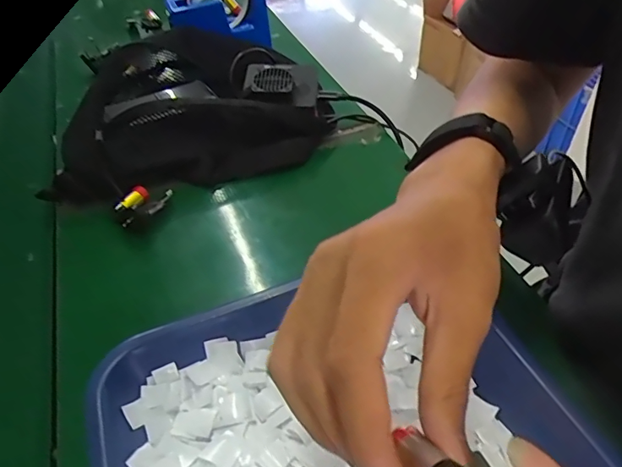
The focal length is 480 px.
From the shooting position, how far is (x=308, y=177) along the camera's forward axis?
1.615ft

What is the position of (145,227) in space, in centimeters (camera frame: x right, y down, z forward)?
(-14.6, -0.6, 42.4)

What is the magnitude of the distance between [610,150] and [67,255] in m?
0.401

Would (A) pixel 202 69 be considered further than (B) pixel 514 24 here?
Yes

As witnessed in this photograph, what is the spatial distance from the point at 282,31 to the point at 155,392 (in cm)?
58.8

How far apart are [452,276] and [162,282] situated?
0.916 feet

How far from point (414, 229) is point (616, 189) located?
139 millimetres

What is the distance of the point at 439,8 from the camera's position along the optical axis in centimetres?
211.2

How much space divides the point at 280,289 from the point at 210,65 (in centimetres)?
34.6

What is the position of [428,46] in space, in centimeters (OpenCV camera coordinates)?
(53.6, -84.7, 218.0)

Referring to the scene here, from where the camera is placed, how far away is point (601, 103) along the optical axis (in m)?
0.302

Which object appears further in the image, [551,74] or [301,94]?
[301,94]

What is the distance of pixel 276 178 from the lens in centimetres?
48.9

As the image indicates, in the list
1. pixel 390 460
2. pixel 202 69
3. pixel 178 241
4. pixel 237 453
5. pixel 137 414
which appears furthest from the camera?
pixel 202 69

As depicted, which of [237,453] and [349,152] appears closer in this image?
[237,453]

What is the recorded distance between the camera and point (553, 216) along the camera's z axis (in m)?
0.248

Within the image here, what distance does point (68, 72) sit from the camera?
0.627 m

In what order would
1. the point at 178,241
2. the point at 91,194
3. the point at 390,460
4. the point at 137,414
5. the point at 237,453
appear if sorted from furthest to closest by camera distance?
the point at 91,194
the point at 178,241
the point at 137,414
the point at 237,453
the point at 390,460

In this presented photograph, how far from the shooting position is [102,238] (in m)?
0.417

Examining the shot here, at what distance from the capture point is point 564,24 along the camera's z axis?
27.2 centimetres

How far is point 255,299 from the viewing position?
1.078 ft

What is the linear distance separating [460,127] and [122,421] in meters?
0.258

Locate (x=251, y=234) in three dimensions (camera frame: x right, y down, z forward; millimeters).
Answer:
(-53, 1, 425)
